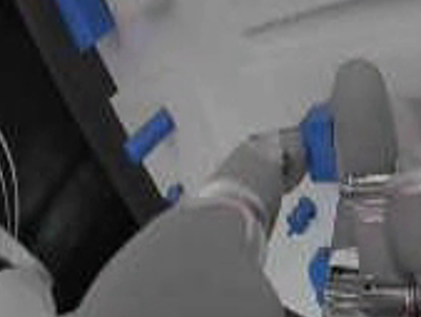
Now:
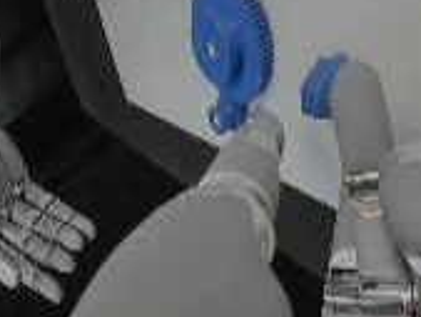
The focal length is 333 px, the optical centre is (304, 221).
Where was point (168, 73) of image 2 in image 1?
[272, 276]
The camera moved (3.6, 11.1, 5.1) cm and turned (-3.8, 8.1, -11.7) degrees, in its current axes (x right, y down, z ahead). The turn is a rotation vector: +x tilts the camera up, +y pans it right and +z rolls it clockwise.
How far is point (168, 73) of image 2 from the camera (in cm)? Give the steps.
Match in image 1: (272, 276)
Lens distortion: too large to triangulate
Estimated depth ~ 26.2 cm
